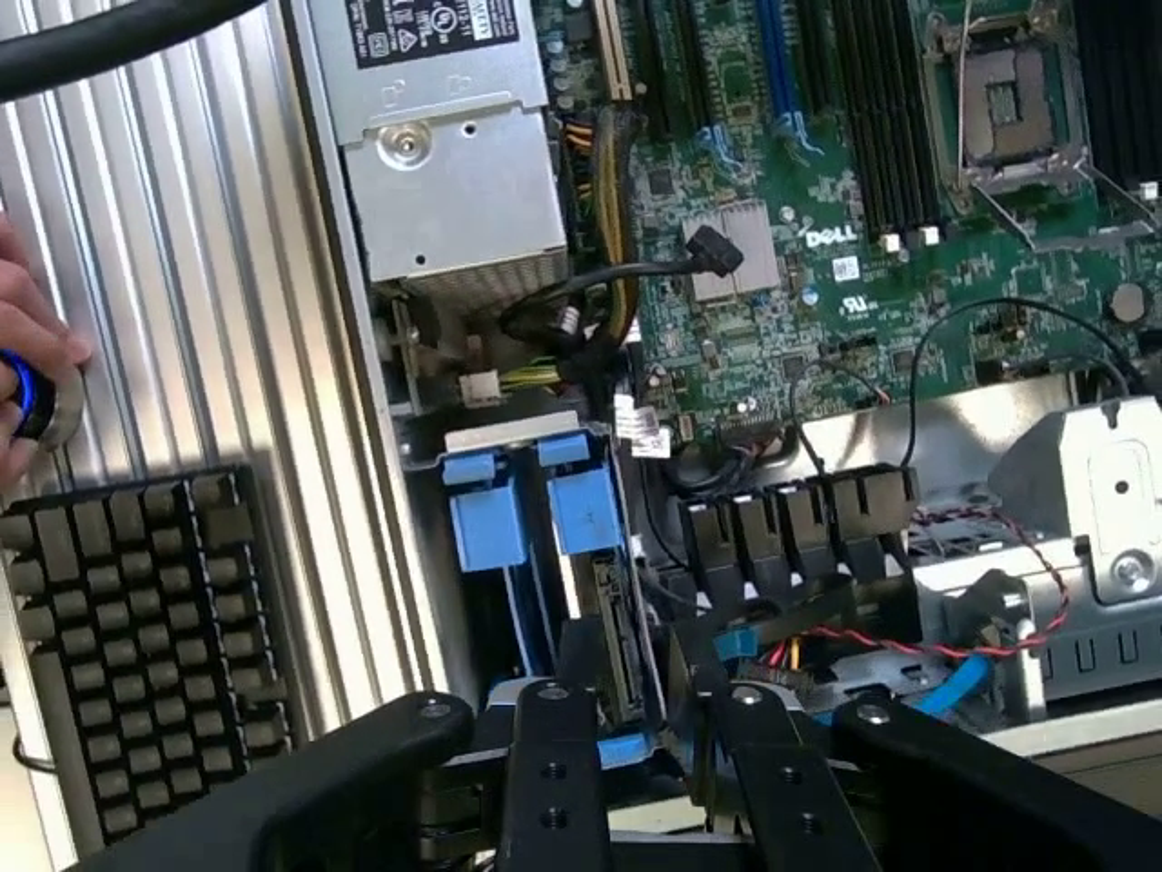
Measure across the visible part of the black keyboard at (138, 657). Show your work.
True size ≈ 12.2 cm
Edge pixels: (35, 682), (272, 627)
Size in pixels = √((272 − 35)² + (682 − 627)²) = 243 px
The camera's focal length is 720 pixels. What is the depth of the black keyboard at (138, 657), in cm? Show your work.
Distance from the camera = focal length × true size / size in pixels = 720 × 12.2 / 243 = 36.1 cm
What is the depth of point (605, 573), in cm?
24.8
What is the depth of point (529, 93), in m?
0.219
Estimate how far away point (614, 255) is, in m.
0.291
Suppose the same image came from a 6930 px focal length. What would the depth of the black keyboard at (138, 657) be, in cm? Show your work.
Distance from the camera = focal length × true size / size in pixels = 6930 × 12.2 / 243 = 347.9 cm
